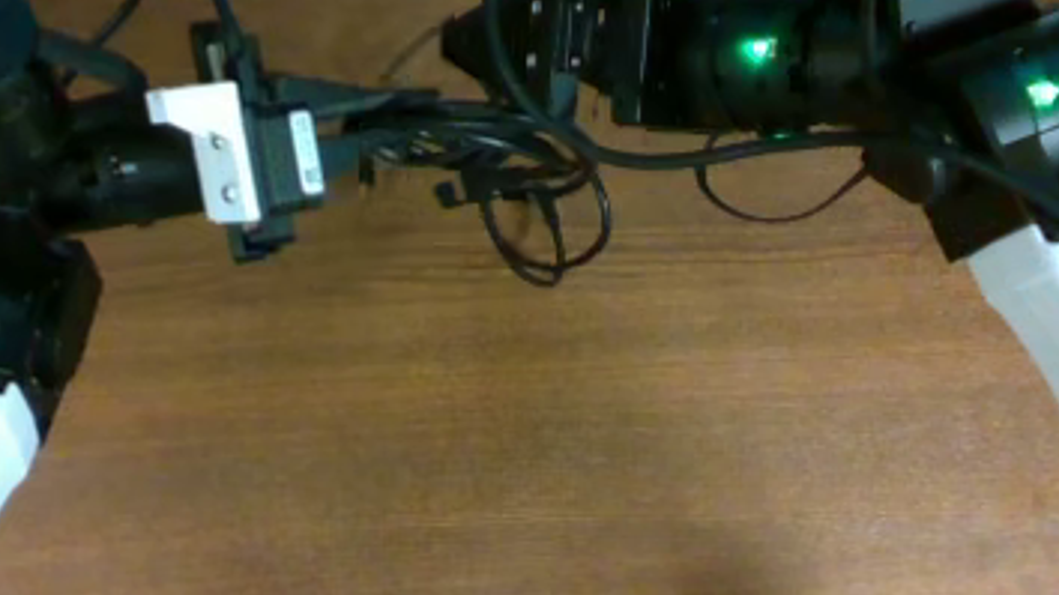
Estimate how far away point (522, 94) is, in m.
0.548
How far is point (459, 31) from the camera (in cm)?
58.1
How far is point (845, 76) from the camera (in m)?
0.503
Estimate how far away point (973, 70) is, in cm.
42.8
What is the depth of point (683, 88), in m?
0.548
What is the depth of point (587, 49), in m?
0.533
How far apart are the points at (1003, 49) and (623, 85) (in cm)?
14.5
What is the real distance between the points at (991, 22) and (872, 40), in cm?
4.1
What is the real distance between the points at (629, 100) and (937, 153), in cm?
13.3
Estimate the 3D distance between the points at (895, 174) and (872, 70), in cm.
4.0
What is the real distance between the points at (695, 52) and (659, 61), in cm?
1.5
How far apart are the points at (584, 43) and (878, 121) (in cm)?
12.3
